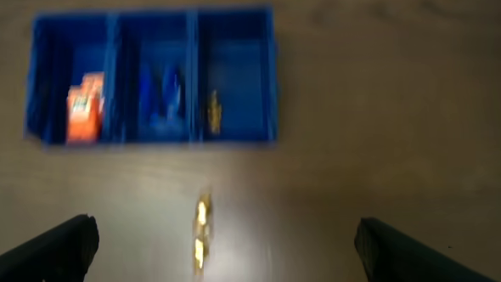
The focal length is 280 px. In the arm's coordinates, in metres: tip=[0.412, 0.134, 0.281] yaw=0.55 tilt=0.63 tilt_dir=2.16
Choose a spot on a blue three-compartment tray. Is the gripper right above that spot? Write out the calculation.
Blue three-compartment tray: at (271, 77)
Where the gripper would land: (236, 182)
Error right in the picture ≈ 0.039 m
Error up in the picture ≈ 0.127 m
Picture right, in the arm's axes = (cos(yaw), sin(yaw)) = (cos(0.55), sin(0.55)) = (0.853, 0.523)
Picture up, in the arm's axes = (-sin(yaw), cos(yaw)) = (-0.523, 0.853)
Move = error right × picture right + error up × picture up = 0.039 × (0.853, 0.523) + 0.127 × (-0.523, 0.853) = (-0.033, 0.129) m
New position = tip + move = (0.412, 0.134) + (-0.033, 0.129) = (0.379, 0.263) m
Length of the move = √((-0.033)² + 0.129²) = 0.133 m
Lined up (within 0.02 m)? 0.133 ≥ 0.02, so no
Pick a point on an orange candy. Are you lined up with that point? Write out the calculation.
Orange candy: at (85, 115)
Where the gripper would land: (236, 182)
Error right in the picture ≈ -0.199 m
Error up in the picture ≈ 0.082 m
Picture right, in the arm's axes = (cos(yaw), sin(yaw)) = (cos(0.55), sin(0.55)) = (0.853, 0.523)
Picture up, in the arm's axes = (-sin(yaw), cos(yaw)) = (-0.523, 0.853)
Move = error right × picture right + error up × picture up = -0.199 × (0.853, 0.523) + 0.082 × (-0.523, 0.853) = (-0.213, -0.034) m
New position = tip + move = (0.412, 0.134) + (-0.213, -0.034) = (0.199, 0.100) m
Length of the move = √((-0.213)² + (-0.034)²) = 0.216 m
Lined up (within 0.02 m)? 0.216 ≥ 0.02, so no
